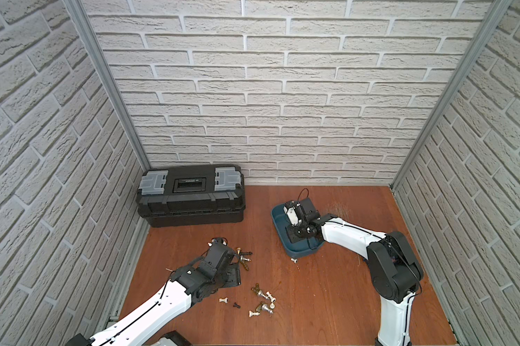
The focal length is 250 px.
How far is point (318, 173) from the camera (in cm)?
122.3
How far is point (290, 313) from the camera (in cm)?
85.1
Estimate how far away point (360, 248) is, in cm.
59.6
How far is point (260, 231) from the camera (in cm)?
106.5
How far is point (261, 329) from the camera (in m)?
0.819
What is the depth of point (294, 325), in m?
0.829
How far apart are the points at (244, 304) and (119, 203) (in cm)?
61.0
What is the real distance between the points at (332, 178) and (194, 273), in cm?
89.4
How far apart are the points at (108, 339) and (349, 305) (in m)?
0.727
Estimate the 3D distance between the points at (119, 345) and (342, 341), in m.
0.651
